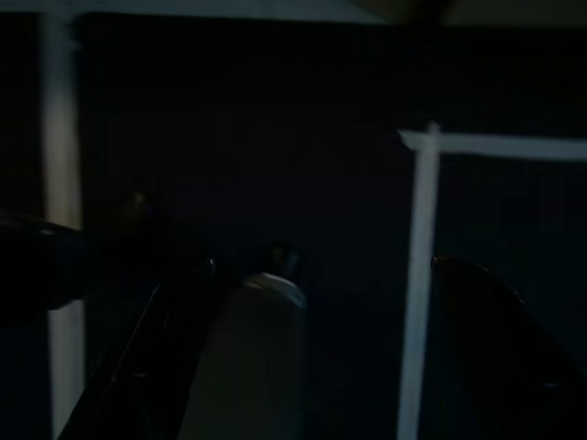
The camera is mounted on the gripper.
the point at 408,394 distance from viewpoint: 65 cm.
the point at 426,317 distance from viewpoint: 64 cm.
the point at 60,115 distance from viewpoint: 68 cm.
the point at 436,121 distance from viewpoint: 63 cm.
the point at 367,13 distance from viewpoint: 64 cm.
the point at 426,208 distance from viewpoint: 63 cm.
